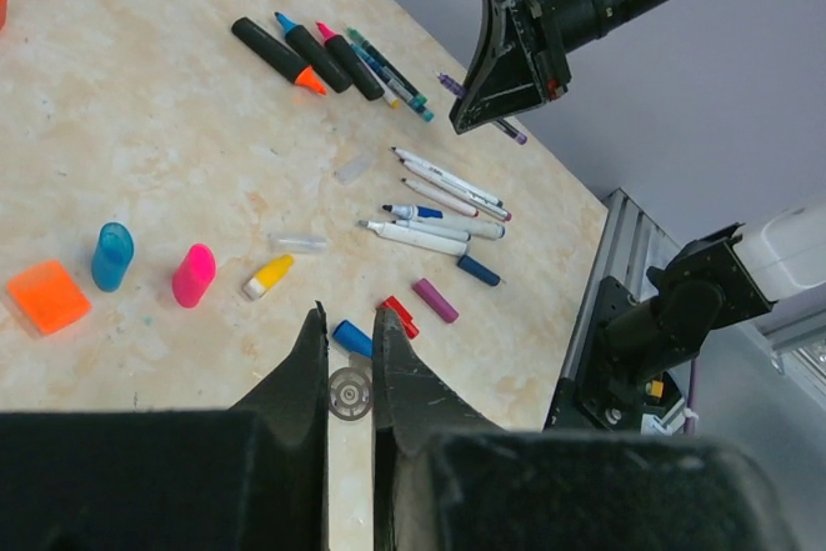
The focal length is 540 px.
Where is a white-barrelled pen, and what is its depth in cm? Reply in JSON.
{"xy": [389, 231], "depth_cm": 43.6}
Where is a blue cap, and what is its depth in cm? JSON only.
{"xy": [466, 263], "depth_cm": 46.9}
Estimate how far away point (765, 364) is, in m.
0.690
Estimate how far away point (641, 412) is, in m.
0.482
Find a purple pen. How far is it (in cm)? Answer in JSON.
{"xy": [451, 85], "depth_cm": 48.8}
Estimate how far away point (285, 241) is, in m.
0.375
